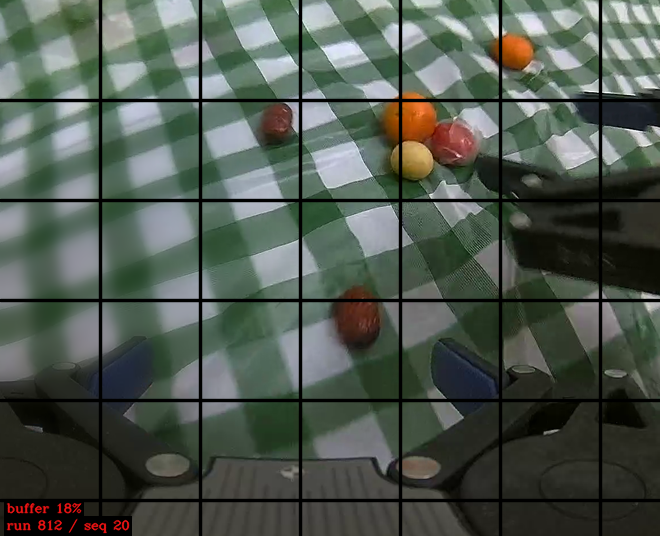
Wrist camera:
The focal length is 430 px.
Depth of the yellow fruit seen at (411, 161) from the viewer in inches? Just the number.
10.5

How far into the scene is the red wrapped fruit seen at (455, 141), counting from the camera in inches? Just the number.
10.7

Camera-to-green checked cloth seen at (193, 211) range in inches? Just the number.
10.3

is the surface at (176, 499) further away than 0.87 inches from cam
yes

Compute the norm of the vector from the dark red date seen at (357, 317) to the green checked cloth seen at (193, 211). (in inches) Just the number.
5.0

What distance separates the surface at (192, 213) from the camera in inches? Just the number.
10.3

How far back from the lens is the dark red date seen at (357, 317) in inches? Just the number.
8.5

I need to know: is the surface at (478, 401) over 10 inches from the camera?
no

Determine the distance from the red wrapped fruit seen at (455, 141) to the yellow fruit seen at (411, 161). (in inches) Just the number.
1.4

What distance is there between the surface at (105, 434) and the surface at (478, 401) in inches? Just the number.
3.6

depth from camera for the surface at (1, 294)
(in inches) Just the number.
8.9

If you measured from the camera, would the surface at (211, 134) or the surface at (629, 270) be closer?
surface at (629, 270)

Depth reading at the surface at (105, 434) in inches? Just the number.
2.6

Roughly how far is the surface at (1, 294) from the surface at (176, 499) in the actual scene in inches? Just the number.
10.5

